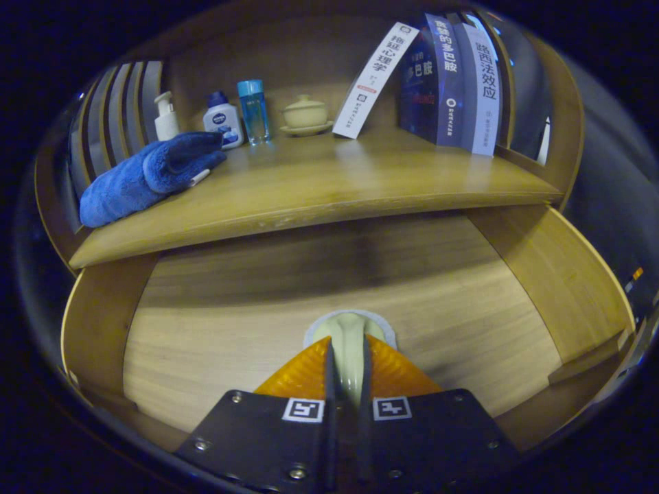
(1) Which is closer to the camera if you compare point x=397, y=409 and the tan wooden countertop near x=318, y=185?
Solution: Point x=397, y=409
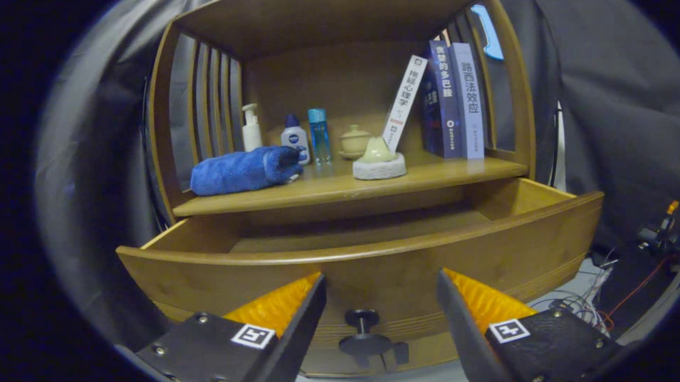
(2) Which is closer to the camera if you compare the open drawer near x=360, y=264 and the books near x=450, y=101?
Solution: The open drawer
